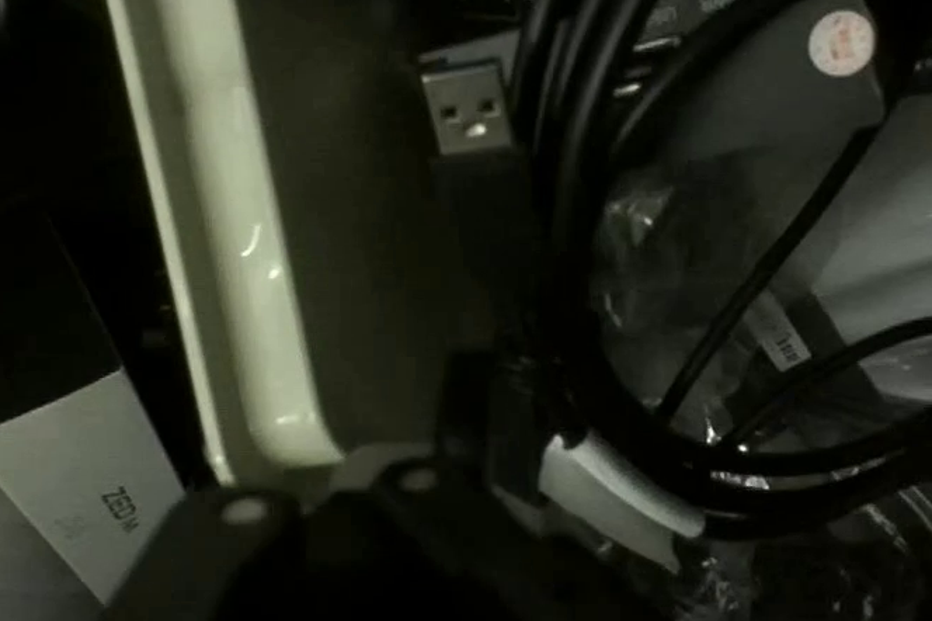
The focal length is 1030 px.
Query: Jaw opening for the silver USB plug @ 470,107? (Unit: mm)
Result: 13mm
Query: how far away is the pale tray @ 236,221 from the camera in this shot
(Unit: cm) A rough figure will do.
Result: 18cm
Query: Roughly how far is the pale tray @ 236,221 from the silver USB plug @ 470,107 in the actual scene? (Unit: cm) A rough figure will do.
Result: 4cm
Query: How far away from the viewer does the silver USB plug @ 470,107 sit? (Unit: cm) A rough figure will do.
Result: 17cm
